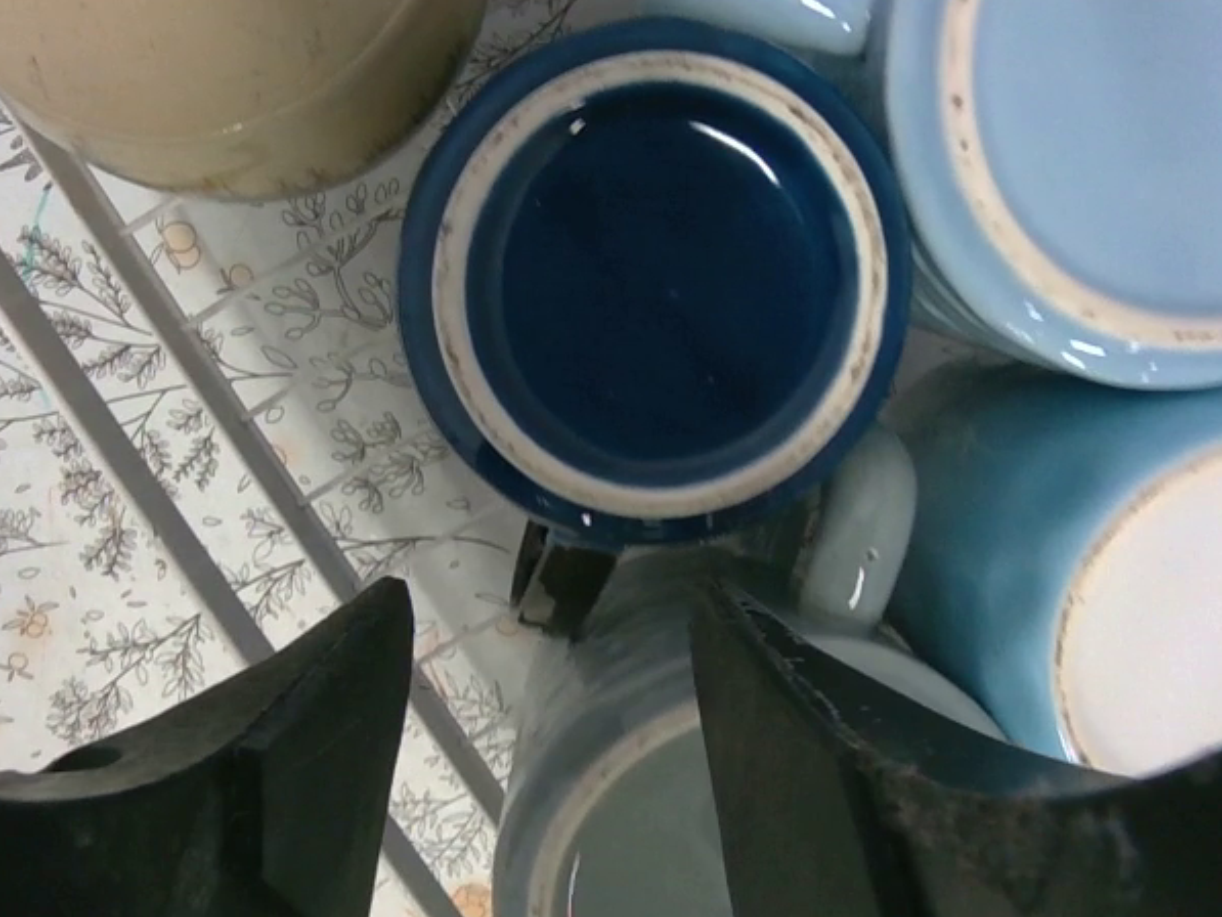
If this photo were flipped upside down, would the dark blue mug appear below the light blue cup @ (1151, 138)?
No.
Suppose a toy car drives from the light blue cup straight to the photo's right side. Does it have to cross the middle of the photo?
No.
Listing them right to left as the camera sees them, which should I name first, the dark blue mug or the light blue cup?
The light blue cup.
